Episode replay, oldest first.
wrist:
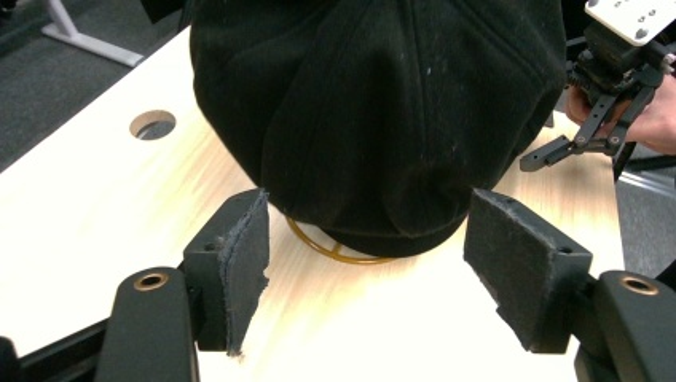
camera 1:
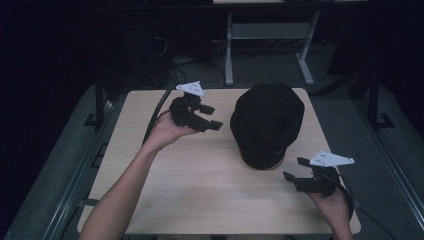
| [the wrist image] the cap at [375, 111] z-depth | 159 mm |
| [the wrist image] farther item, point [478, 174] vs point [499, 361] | Point [499, 361] |
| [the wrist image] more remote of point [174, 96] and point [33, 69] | Point [33, 69] |
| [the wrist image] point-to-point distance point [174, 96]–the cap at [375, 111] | 358 mm |
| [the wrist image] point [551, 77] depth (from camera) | 165 mm |
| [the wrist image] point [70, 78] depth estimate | 1419 mm |
